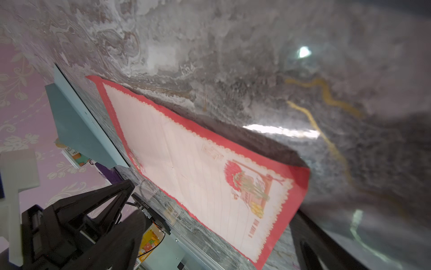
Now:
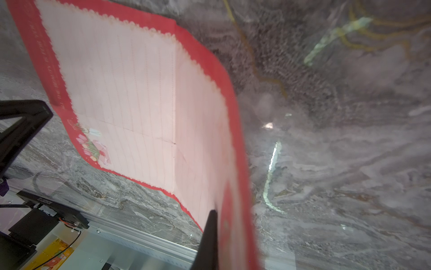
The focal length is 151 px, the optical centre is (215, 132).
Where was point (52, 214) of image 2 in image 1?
[149, 217]
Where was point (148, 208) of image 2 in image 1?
[216, 244]
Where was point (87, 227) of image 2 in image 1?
[169, 233]
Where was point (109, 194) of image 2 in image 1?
[185, 219]
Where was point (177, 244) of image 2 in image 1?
out of view
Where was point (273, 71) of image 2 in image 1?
[385, 189]
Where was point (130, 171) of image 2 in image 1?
[202, 213]
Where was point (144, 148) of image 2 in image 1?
[216, 203]
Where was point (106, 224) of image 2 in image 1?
[182, 237]
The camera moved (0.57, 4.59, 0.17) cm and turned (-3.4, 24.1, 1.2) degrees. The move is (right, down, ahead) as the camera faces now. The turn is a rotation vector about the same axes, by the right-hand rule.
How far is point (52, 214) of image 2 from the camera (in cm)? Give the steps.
Match in image 1: (149, 217)
Lens distortion: small, but non-square pixels can throw off triangulation
Estimated depth ≈ 36.1 cm
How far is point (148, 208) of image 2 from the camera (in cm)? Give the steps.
Match in image 1: (216, 244)
Lens distortion: small, but non-square pixels can throw off triangulation
Estimated depth ≈ 22.8 cm
